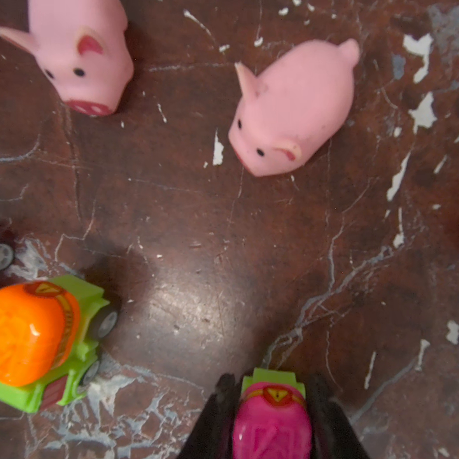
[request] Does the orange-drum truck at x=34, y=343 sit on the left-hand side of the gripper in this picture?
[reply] yes
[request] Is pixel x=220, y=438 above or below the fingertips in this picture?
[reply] In the picture, pixel x=220, y=438 is below the fingertips.
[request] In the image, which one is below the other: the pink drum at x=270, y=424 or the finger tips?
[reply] The pink drum at x=270, y=424 appears below the finger tips in the image.
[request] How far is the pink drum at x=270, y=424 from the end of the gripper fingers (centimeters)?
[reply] 2.0 cm, roughly.
